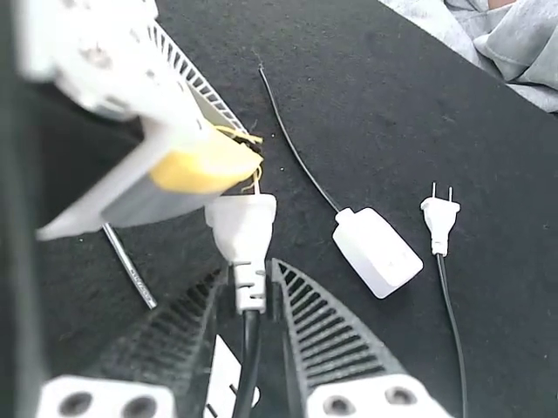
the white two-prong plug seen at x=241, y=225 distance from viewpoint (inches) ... 5
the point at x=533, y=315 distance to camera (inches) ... 10
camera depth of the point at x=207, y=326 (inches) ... 4
